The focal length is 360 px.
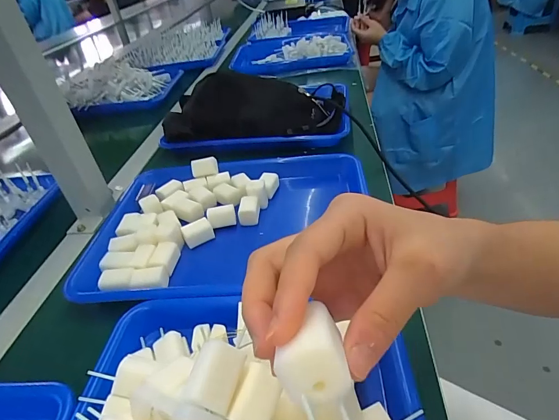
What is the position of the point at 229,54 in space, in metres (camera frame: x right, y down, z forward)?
(-0.157, -0.482, 1.133)

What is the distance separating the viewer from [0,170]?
0.57 metres

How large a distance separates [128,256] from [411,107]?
42.89 inches

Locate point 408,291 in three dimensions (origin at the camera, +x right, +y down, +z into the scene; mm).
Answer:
(54, 34, 152)

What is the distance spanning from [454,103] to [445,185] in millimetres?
341

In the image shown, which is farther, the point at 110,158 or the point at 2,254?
the point at 110,158

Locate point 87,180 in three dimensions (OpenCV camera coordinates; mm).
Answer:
(-261, -41, 495)

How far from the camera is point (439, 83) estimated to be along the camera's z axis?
1143 millimetres

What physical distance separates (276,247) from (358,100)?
653mm

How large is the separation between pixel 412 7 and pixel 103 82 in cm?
92.0

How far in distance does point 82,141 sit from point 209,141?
0.20 meters

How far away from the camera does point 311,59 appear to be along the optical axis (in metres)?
0.93

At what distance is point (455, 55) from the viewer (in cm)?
108.4

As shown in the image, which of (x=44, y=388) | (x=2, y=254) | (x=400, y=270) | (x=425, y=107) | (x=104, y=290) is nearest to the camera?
(x=400, y=270)

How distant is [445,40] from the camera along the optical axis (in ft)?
3.49

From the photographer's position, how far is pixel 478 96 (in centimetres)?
123.3

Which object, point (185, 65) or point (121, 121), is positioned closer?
point (121, 121)

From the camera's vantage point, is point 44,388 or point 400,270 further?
point 44,388

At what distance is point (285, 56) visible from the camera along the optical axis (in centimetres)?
96.8

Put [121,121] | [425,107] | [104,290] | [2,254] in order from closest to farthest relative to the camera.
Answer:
[104,290] → [2,254] → [121,121] → [425,107]

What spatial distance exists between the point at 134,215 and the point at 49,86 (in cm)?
17.7

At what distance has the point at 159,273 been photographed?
386 millimetres

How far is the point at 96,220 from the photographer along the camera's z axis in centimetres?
51.0
